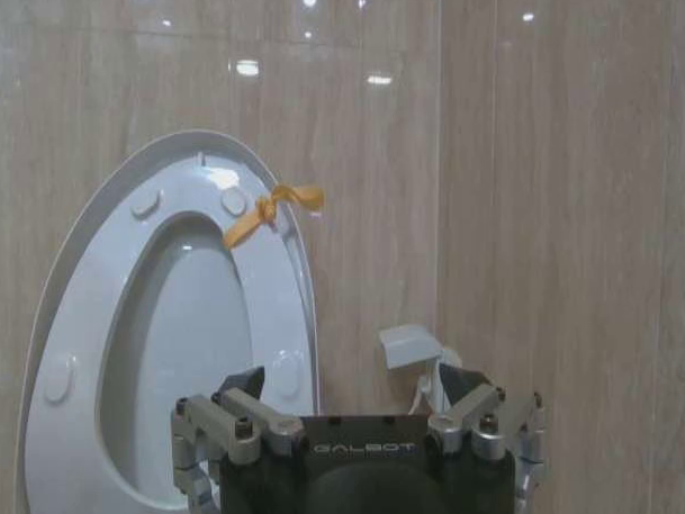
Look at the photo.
1. Work out which of the spot at (x=574, y=296) and the spot at (x=266, y=113) is closer to the camera.
the spot at (x=574, y=296)
2. Measure how far the spot at (x=180, y=307) and the spot at (x=107, y=75) are from each other.
~49.2 cm
3. Need depth of the spot at (x=297, y=44) from the camera.
~81.4 cm
4. The spot at (x=41, y=279) or the spot at (x=615, y=12), farther from camera?
the spot at (x=41, y=279)
5. Report the depth value at the spot at (x=107, y=75).
~76.7 cm
6. Can you measure the spot at (x=615, y=12) to the spot at (x=41, y=279)?
~102.8 cm
7. Not the pixel distance, the real one: how far is the spot at (x=574, y=296) from the spot at (x=297, y=44)?
~67.2 cm
8. The spot at (x=180, y=307) is less than 100 cm from camera, true?
yes
